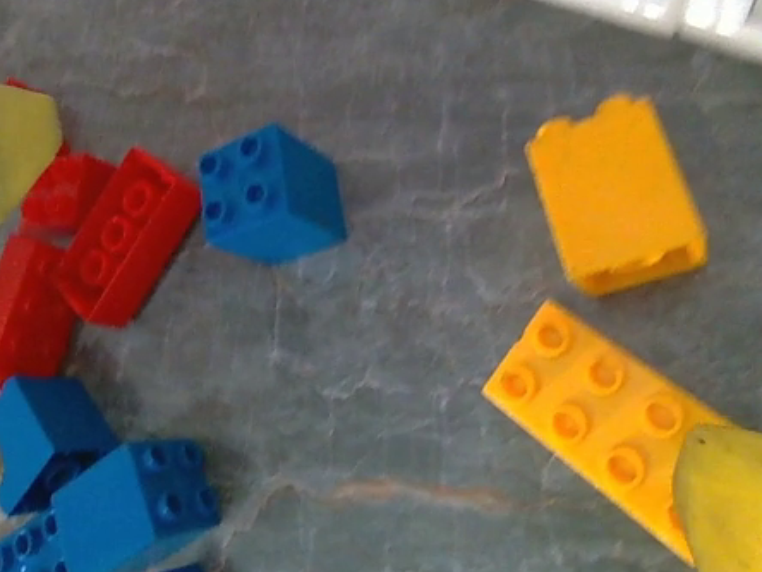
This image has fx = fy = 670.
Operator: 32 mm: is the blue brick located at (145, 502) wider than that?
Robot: yes
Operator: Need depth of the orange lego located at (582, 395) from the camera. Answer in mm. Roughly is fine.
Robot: about 174 mm
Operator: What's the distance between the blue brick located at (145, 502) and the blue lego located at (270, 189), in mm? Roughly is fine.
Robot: about 104 mm
